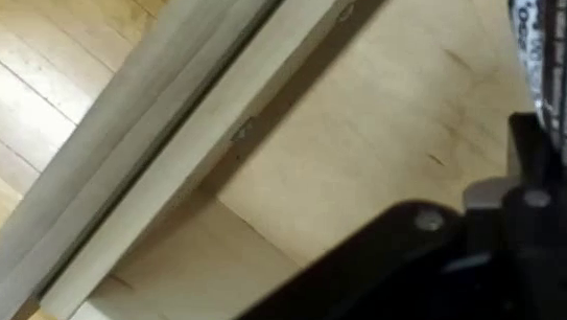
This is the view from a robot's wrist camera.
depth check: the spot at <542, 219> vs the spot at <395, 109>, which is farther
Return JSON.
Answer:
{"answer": "spot at <395, 109>"}
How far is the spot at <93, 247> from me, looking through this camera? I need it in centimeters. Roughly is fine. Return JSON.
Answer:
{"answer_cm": 26}
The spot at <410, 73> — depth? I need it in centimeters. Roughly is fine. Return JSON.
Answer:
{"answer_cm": 31}
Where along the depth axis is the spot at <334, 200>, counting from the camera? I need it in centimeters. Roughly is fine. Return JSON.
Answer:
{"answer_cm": 34}
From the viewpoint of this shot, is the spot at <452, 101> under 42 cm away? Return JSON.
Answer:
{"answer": true}
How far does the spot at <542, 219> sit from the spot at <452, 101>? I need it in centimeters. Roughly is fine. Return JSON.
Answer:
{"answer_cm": 20}
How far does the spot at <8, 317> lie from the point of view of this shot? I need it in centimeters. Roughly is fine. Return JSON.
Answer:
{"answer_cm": 28}
